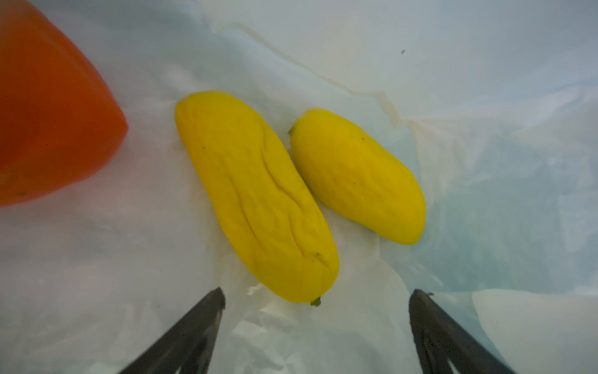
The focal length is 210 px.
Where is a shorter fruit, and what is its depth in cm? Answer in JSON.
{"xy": [356, 175], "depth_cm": 12.9}
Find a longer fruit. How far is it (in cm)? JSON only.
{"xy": [255, 194], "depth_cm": 10.5}
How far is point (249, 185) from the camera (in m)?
0.104
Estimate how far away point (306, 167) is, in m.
0.132
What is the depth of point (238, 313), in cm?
12.3
